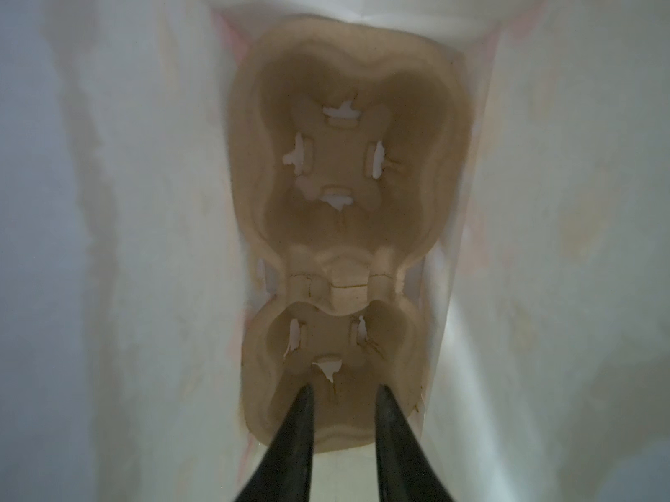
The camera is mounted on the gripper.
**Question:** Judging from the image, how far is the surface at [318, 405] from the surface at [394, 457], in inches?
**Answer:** 3 inches.

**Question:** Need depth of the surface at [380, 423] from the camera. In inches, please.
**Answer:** 3 inches.

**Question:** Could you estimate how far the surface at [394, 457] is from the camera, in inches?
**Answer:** 3 inches.

